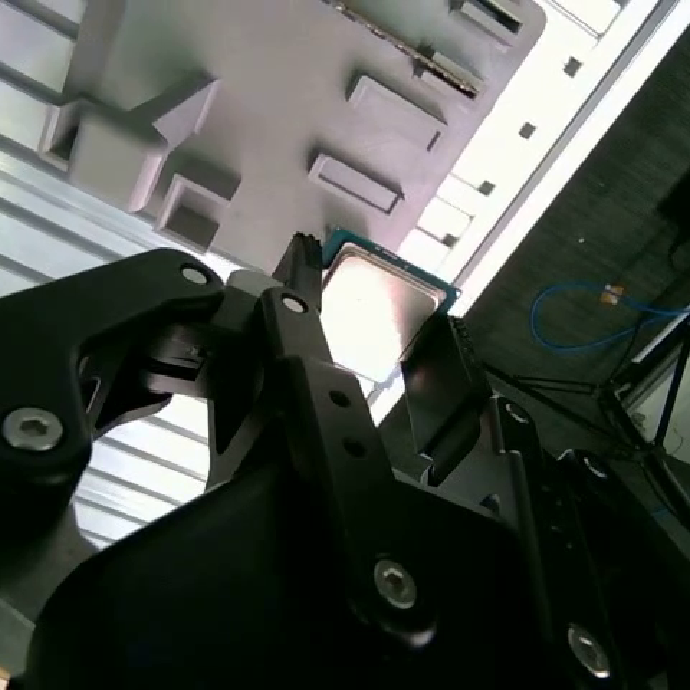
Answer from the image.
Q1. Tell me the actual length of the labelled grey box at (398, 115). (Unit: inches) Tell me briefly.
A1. around 2.2 in

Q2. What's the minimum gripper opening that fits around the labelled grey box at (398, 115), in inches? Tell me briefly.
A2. Just about 0.7 in.

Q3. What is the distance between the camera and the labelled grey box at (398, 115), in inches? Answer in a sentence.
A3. It's roughly 12.5 in from the lens.

